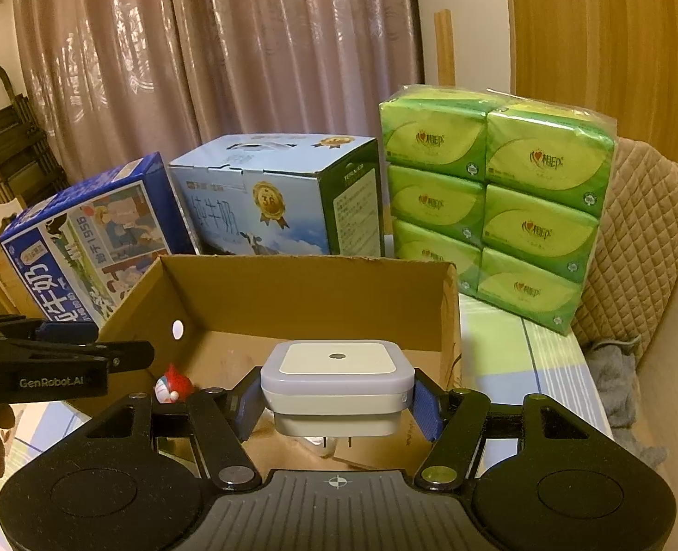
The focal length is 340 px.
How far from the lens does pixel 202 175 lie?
1.304 ft

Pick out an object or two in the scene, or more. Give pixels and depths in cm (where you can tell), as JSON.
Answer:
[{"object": "white square plug-in night light", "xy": [338, 379], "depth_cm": 11.1}, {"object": "quilted cushion", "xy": [639, 240]}]

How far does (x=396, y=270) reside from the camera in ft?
1.02

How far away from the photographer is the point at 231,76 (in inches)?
42.32

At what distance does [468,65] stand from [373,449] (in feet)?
2.24

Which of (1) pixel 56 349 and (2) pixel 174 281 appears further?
(2) pixel 174 281

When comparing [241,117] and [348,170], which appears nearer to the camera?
[348,170]

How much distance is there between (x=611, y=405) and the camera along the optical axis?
47.9 cm

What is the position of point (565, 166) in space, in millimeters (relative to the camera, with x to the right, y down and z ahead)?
(210, -104, 260)

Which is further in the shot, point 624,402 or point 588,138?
point 624,402

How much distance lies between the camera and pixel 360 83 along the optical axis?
1.08 meters

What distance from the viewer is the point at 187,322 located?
429 millimetres

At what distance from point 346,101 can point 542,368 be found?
109.3cm

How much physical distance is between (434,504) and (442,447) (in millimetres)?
19

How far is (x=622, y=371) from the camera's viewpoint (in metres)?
0.51

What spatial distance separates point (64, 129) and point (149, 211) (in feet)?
5.08

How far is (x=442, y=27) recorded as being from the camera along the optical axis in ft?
2.08

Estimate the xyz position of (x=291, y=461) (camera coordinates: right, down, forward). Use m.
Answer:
(-0.045, 0.175, 0.292)
